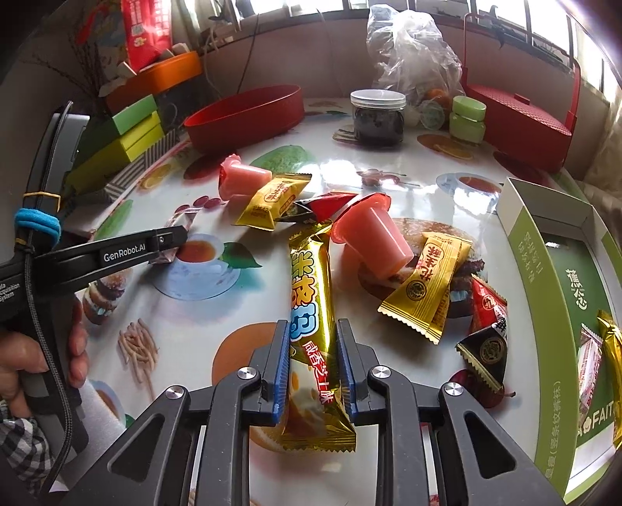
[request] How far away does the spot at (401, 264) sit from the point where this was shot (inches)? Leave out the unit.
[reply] 5.1
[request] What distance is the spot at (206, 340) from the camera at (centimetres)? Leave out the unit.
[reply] 14.0
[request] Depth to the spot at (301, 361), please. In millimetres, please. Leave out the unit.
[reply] 100
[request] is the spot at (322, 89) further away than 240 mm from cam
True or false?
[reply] true
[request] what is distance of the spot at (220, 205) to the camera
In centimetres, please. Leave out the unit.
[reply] 22.9
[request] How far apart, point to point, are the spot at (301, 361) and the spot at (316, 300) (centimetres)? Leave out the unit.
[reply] 3.1
